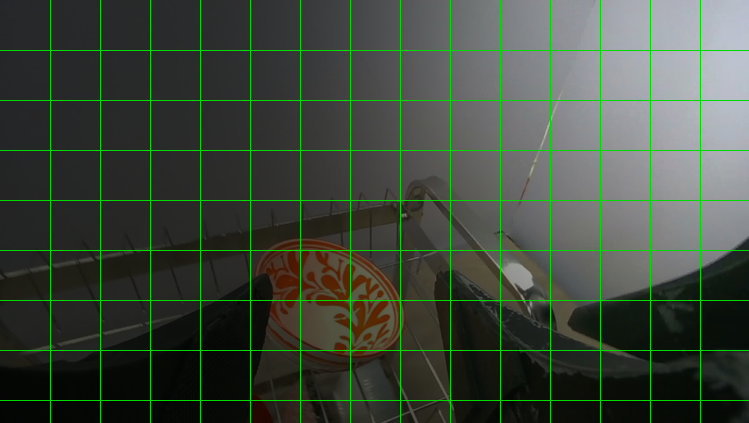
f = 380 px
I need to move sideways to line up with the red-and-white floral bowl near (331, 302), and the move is 3.3 cm to the left.
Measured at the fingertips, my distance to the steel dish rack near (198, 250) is 25.0 cm.
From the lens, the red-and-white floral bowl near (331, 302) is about 31.8 cm away.
